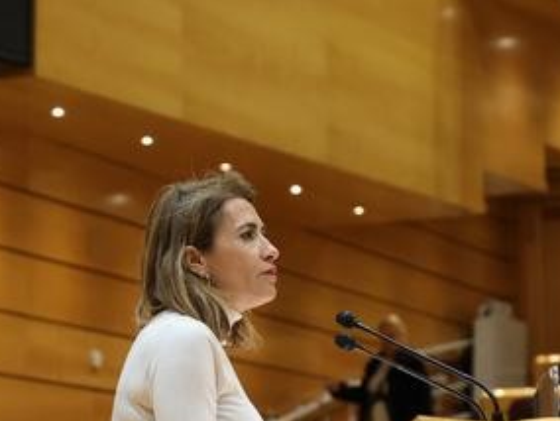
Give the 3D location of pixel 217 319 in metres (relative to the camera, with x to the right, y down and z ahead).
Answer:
(-0.09, 0.15, 3.06)

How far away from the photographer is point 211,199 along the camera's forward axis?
309 centimetres

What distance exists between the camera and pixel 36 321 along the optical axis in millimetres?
11026

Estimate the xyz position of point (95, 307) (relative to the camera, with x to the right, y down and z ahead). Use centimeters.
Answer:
(-94, 50, 1152)

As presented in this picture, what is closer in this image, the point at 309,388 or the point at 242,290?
the point at 242,290

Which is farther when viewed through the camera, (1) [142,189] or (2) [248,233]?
(1) [142,189]

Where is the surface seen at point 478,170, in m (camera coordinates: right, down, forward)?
(1.18, -0.24, 13.48)

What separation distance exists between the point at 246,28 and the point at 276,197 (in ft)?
5.81

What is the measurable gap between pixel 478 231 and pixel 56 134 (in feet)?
18.1

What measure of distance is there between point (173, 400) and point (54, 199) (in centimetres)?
842

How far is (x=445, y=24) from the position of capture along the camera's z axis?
1313cm

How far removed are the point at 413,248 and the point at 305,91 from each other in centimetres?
345

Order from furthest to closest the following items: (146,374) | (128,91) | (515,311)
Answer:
(515,311), (128,91), (146,374)

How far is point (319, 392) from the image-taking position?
13519mm

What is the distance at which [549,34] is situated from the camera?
47.5 feet

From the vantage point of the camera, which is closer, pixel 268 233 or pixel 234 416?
pixel 234 416

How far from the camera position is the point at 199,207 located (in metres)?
3.08

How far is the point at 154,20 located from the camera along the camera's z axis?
10.4 meters

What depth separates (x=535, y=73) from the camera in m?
14.4

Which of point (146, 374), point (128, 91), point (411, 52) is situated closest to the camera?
point (146, 374)

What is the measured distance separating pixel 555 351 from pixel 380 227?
8.55ft

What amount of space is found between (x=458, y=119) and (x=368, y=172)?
1357 mm

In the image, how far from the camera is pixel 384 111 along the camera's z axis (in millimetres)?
12368
